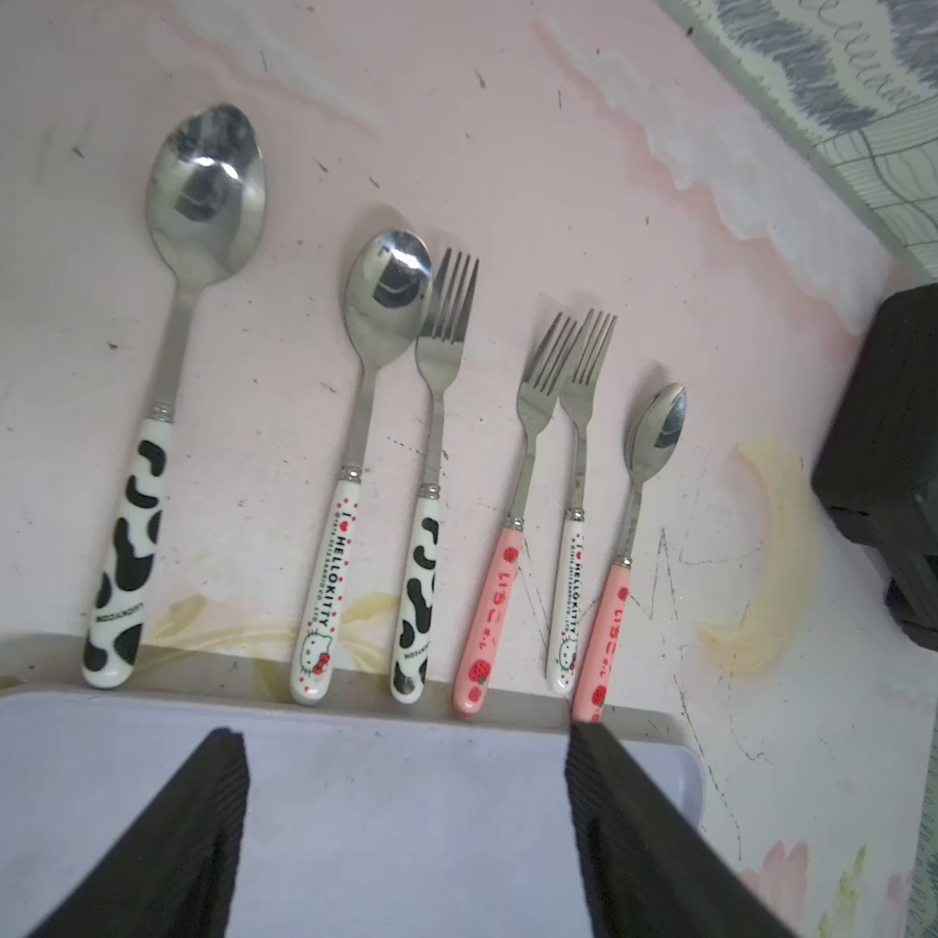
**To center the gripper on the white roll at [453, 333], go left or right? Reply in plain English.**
I'd need a view that shows the white roll, and this one doesn't.

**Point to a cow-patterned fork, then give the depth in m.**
[430, 490], 0.232 metres

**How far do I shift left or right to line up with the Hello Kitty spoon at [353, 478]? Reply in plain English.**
Approximately 0.022 metres left.

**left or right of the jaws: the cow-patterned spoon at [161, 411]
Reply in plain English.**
Easy: left.

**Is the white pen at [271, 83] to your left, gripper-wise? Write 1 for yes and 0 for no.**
This image doesn't seem to have a white pen in it.

